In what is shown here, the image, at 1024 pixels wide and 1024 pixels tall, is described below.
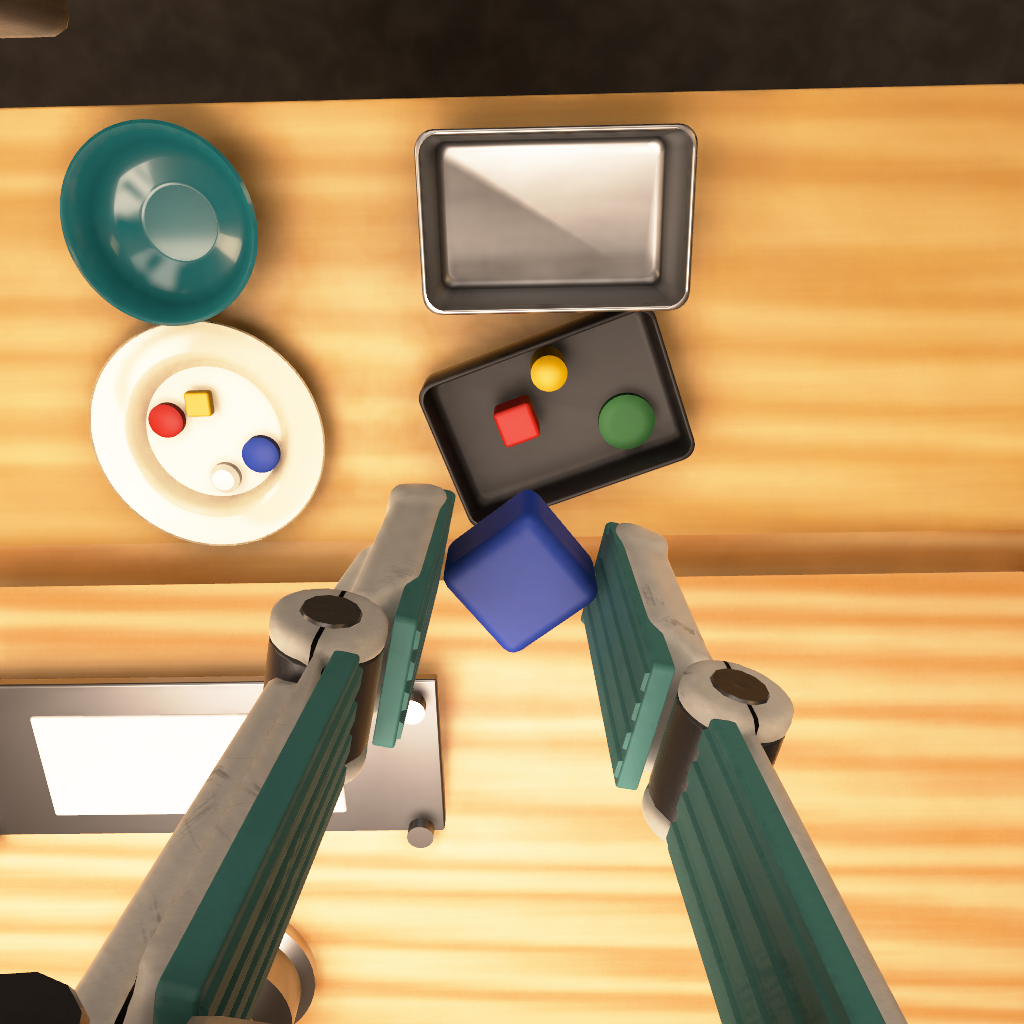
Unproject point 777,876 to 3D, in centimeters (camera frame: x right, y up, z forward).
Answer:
(3.0, -4.1, 9.6)

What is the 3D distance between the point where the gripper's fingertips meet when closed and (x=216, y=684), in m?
0.38

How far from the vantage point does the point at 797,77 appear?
1151 mm

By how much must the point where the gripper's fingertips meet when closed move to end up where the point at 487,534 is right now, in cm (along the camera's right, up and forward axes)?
(-0.7, 1.2, 0.1)

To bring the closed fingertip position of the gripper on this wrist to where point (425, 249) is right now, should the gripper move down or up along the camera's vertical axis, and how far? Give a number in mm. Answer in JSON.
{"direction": "up", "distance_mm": 151}

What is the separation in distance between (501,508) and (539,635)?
0.03 metres

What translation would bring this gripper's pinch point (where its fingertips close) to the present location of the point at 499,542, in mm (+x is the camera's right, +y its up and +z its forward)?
(-4, 10, -3)

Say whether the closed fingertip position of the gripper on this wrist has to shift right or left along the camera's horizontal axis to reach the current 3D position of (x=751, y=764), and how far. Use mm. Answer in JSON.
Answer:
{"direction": "right", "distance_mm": 30}

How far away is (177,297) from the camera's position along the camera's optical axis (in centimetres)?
52.1

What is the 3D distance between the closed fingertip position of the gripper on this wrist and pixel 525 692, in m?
0.36

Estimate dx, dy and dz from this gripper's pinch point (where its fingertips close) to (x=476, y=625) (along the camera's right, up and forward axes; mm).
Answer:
(-23, -53, 352)

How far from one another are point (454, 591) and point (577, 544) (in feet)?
0.09

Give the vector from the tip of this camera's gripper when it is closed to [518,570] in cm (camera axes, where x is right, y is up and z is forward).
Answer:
(0.0, 0.5, -0.1)

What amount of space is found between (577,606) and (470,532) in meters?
0.03

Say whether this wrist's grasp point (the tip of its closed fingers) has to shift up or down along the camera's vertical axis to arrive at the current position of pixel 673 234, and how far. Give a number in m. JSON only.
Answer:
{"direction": "up", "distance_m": 0.171}

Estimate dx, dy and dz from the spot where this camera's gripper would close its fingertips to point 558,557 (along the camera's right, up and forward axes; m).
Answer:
(0.008, 0.007, -0.002)

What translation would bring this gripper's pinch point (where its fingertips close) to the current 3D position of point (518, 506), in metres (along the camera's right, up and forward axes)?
(0.000, 0.017, 0.002)

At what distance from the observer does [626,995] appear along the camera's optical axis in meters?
0.58

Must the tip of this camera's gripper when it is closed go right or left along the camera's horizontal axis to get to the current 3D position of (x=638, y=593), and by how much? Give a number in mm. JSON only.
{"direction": "right", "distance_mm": 21}

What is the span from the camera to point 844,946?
0.285 ft
